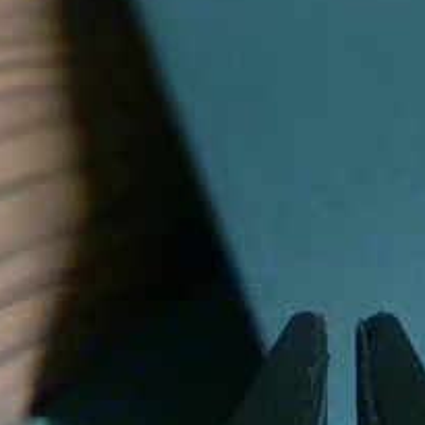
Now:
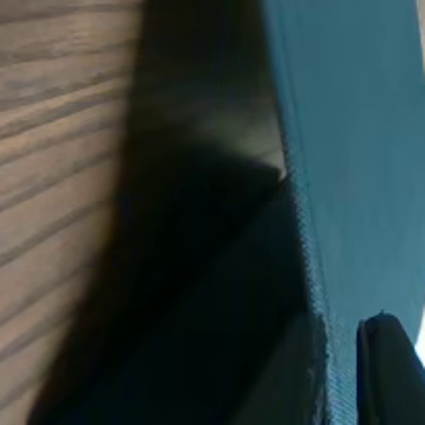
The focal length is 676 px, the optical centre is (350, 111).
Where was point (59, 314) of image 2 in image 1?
[37, 279]
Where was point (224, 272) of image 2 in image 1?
hidden
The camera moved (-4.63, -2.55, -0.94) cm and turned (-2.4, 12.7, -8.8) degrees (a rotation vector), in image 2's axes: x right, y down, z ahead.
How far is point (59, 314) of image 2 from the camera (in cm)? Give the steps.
In image 1: (37, 279)
Lens distortion: small
With the camera's turn undone = (37, 279) rotated by (2.4, -12.7, 8.8) degrees = (-190, 203)
Parallax in x = -190 − 59 = -249 px
Pixels from centre = -190 − 350 = -540 px
Depth = (focal length × move right − pixels from centre × move ahead) ÷ parallax = (676 × (-4.63) − (-540) × (-0.94)) ÷ (-249) = (-3129.88 − 507.6) ÷ (-249) = -3637.48 ÷ (-249) = 14.6 cm
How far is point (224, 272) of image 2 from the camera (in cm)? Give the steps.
In image 1: hidden, so can't triangulate
Estimated depth ≈ 23.7 cm
